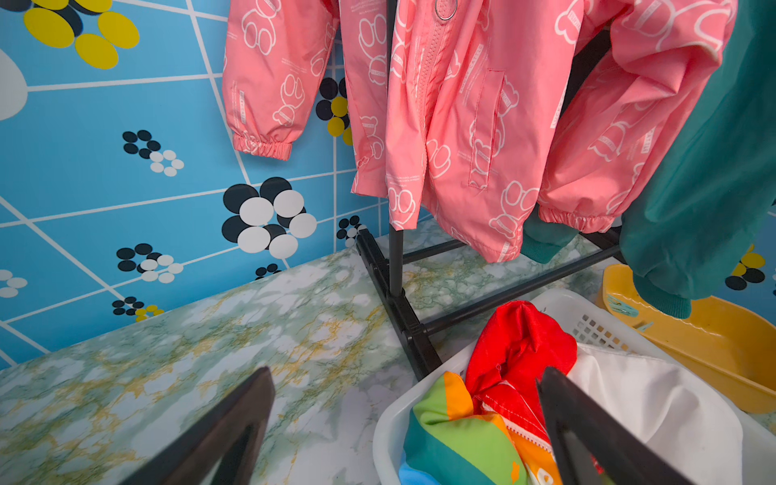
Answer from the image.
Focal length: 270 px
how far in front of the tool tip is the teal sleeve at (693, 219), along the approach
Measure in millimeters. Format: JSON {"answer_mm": 179}
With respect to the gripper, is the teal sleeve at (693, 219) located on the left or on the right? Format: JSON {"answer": "right"}
